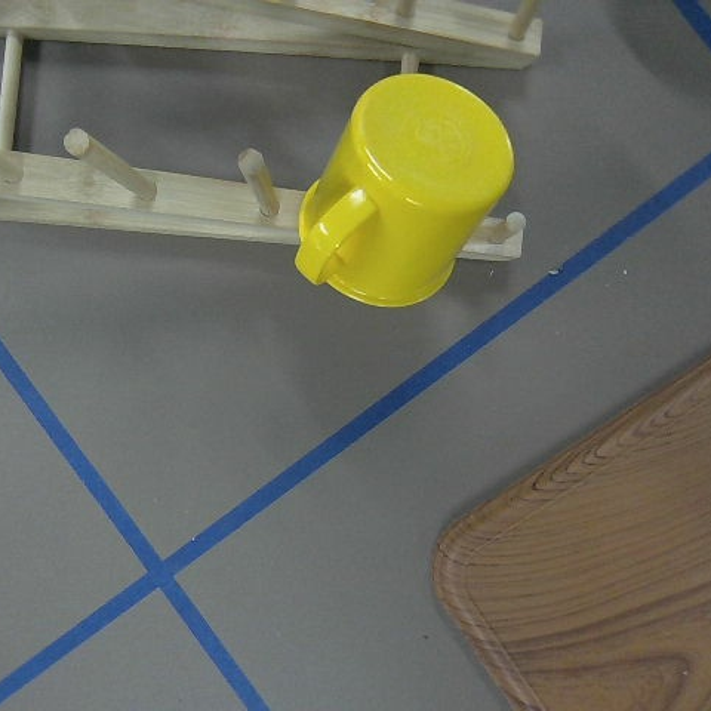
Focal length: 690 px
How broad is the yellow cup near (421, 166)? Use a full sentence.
From the image, the width of the yellow cup near (421, 166) is estimated at 0.062 meters.
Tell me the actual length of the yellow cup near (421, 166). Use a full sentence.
The actual length of the yellow cup near (421, 166) is close to 0.093 meters.
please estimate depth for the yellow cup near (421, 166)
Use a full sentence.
From the lens, the yellow cup near (421, 166) is about 0.253 meters away.
